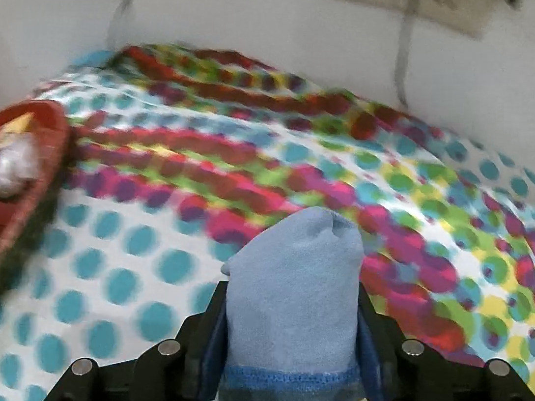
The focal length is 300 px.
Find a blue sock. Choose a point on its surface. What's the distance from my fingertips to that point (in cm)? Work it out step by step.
Where the fingertips would meet: pixel (293, 295), depth ≈ 12.9 cm
Blue sock: pixel (294, 307), depth ≈ 8.8 cm
Ahead = object depth − fingertip depth = 8.8 − 12.9 = -4.1 cm
Right of the fingertips ≈ 0.0 cm
Down from the fingertips ≈ -0.8 cm
Total distance = √(ahead² + right² + down²) = √((-4.1)² + 0.0² + (-0.8)²) = 4.2 cm
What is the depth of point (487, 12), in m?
0.17
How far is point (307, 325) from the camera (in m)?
0.09
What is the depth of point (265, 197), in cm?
21.4
